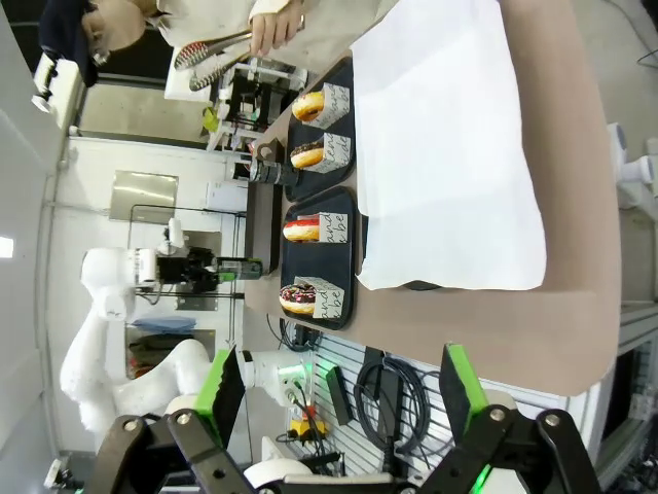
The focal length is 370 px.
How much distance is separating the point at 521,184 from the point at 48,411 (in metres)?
4.887

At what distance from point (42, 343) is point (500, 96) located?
4595 millimetres

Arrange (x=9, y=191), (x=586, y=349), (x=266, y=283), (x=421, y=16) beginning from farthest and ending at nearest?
(x=9, y=191) → (x=266, y=283) → (x=421, y=16) → (x=586, y=349)

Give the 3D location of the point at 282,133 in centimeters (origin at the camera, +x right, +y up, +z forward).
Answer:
(-13.8, 35.2, 104.1)

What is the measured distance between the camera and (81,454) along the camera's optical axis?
132.54 inches

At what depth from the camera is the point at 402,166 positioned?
48.7 cm

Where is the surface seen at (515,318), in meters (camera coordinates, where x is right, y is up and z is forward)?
(0.193, -0.066, 0.350)

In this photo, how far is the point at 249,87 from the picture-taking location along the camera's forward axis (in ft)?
9.208

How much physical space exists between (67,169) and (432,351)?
4542 mm

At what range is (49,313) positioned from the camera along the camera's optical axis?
11.078ft

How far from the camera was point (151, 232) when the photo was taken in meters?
3.929

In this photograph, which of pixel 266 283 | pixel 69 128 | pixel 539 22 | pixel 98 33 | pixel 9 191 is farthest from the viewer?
pixel 69 128

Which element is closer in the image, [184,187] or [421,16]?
[421,16]

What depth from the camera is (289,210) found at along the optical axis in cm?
91.5

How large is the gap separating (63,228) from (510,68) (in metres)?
4.522

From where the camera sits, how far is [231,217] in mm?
4332

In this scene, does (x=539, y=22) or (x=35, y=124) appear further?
(x=35, y=124)

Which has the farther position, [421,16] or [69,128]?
[69,128]

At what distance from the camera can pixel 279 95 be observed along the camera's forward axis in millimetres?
2934

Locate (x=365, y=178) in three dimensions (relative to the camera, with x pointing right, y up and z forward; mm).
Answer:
(54, 115, 558)

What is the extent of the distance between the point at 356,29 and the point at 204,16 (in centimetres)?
34.7

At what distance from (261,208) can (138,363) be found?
140.47 inches

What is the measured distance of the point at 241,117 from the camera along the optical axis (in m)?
2.791
